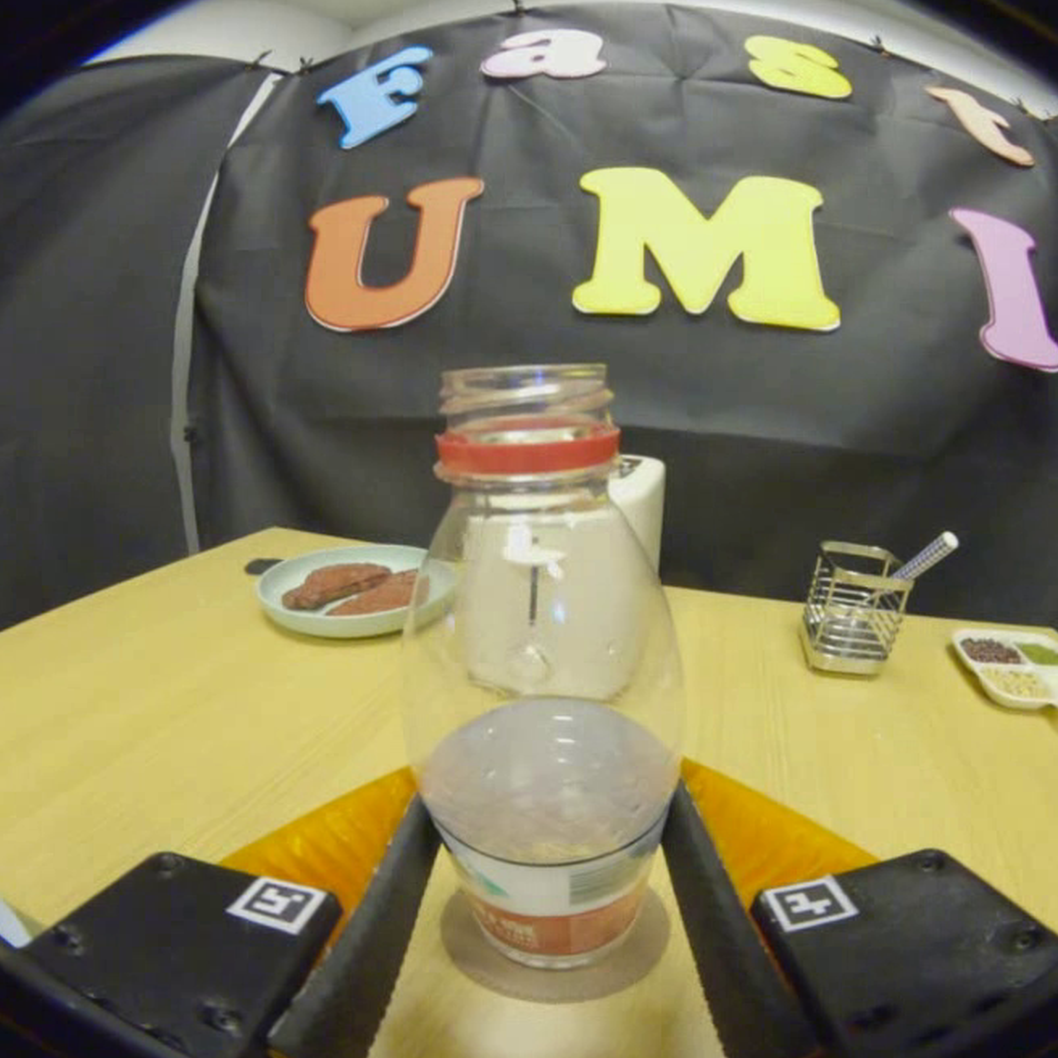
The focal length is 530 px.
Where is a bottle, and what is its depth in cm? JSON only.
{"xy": [542, 665], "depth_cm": 8.8}
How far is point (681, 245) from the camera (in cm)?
55.4
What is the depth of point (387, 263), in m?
0.675
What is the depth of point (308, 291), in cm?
72.1
